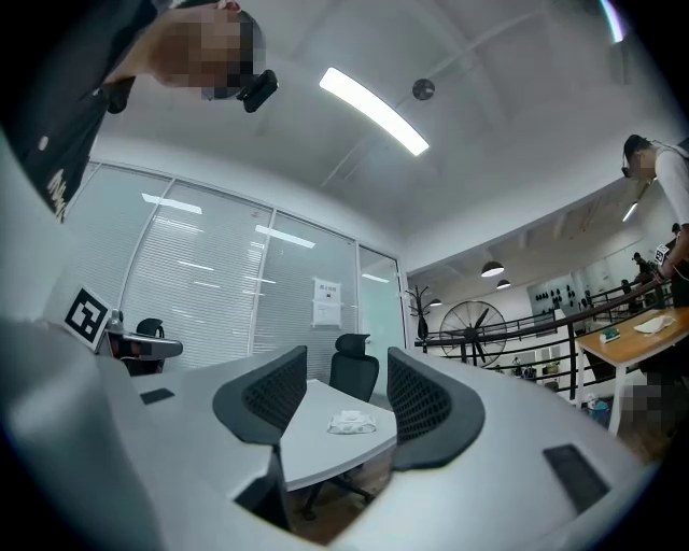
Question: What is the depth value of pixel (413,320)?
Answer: Approx. 240 centimetres.

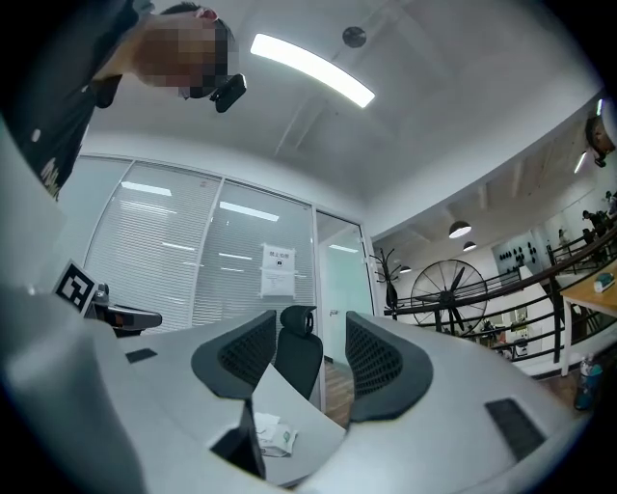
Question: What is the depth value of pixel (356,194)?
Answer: Approx. 246 centimetres.

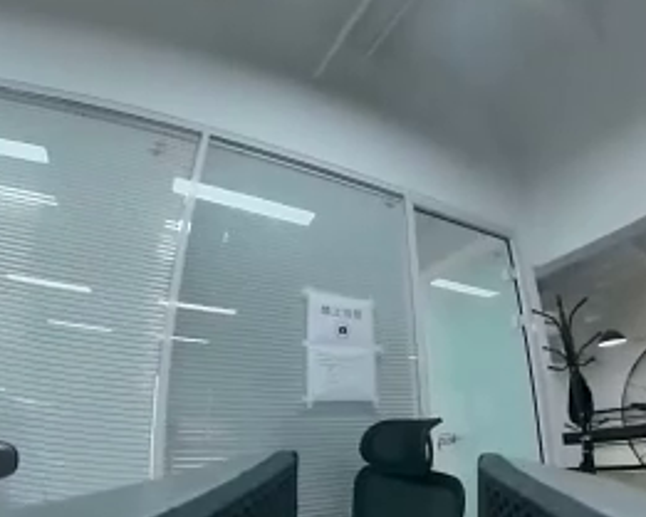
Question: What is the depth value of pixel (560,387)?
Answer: Approx. 198 centimetres.

